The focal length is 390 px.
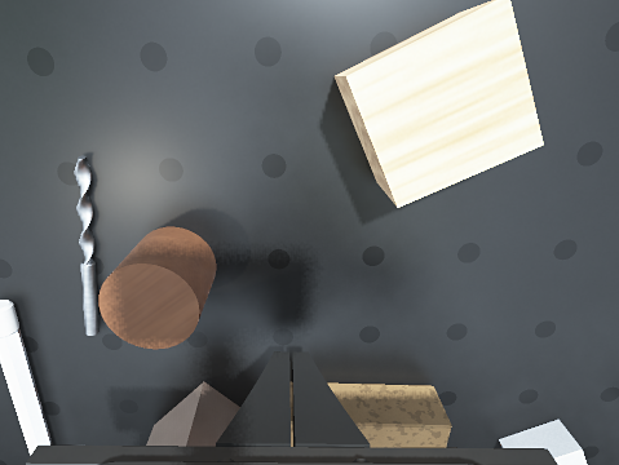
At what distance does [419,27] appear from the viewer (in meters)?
0.12

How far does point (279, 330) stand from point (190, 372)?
44mm

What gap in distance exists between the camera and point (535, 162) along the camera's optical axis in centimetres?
13.6

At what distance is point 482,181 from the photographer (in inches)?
5.41

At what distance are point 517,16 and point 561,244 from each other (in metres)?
0.08

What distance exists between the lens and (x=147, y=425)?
0.17 metres

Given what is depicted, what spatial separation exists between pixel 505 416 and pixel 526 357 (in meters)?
0.03

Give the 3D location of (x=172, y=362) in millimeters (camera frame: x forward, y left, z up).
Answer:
(160, 58, -55)

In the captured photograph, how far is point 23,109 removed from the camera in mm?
120

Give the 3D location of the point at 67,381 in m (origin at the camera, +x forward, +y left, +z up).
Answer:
(0.162, 0.105, -0.065)

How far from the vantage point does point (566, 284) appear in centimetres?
15.5

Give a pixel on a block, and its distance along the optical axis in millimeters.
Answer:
(443, 102), 100 millimeters

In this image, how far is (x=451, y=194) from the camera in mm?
139

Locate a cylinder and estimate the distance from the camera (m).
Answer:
(159, 288), 0.114 m

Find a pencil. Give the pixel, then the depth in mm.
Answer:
(17, 372), 149 mm

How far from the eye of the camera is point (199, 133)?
0.13 meters
